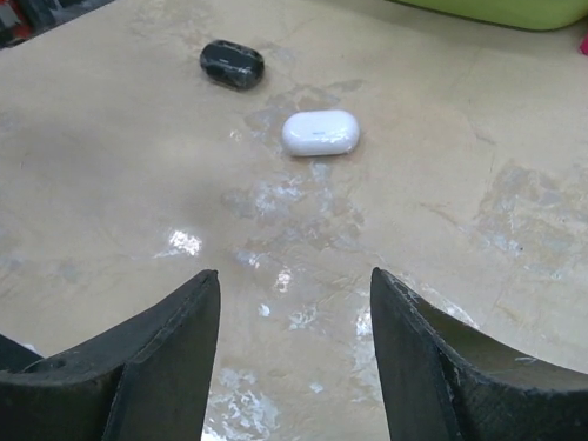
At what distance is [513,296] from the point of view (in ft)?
1.106

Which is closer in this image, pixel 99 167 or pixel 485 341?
pixel 485 341

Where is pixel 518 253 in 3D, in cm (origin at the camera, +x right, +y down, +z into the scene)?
(17.0, 2.5, 34.9)

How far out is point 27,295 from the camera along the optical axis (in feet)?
1.321

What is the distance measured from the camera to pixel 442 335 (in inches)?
3.53

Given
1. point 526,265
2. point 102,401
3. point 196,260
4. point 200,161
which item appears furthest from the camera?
point 200,161

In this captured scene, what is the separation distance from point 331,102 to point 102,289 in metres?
0.261

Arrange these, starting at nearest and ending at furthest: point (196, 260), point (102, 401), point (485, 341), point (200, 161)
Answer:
point (102, 401) → point (485, 341) → point (196, 260) → point (200, 161)

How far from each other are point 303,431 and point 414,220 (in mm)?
181

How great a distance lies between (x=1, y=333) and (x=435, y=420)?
42.3 cm

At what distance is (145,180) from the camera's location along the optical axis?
0.429m

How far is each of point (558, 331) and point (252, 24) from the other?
39.8cm

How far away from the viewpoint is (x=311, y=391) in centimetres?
33.5

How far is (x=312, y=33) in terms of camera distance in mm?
464

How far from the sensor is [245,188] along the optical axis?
408mm

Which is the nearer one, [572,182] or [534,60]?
[572,182]

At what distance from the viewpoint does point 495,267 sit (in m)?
0.348

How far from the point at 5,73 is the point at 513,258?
0.552 meters

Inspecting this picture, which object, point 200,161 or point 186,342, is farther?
point 200,161

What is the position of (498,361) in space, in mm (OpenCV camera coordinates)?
(33, 23, 75)

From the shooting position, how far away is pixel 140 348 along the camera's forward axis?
8.3 centimetres

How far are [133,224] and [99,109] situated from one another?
5.54 inches

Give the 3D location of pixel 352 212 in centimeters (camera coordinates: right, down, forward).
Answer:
(4.8, -0.7, 38.3)
